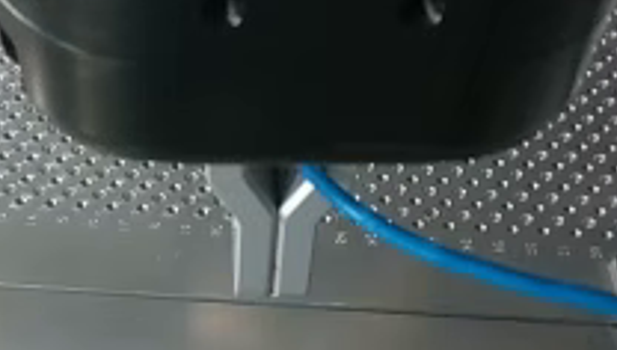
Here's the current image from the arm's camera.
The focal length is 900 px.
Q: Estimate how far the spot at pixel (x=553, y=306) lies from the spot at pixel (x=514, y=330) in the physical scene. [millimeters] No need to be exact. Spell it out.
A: Thirty-three millimetres
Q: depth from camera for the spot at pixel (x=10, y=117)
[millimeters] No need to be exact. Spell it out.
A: Six hundred twenty-seven millimetres
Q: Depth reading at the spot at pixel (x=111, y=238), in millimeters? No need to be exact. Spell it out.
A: Five hundred sixty millimetres
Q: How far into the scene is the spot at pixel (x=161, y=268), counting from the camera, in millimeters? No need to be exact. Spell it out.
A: Five hundred forty-eight millimetres
